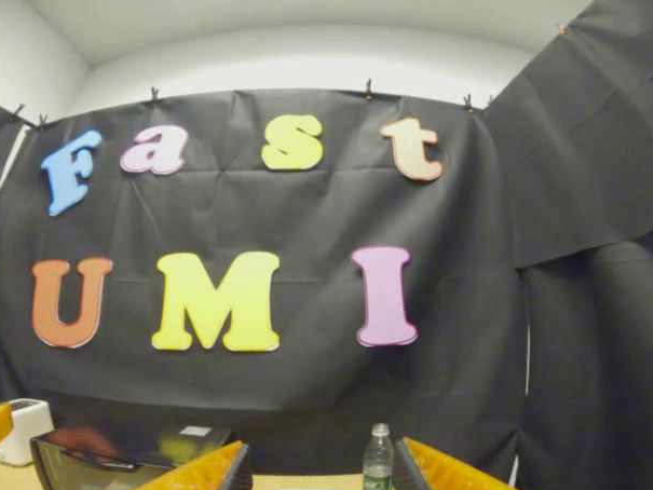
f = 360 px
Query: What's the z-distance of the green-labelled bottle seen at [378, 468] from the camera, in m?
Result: Approximately 0.52 m
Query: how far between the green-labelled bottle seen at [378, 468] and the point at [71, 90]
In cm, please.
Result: Approximately 188 cm
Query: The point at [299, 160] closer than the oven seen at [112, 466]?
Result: No
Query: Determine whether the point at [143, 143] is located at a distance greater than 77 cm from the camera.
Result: Yes
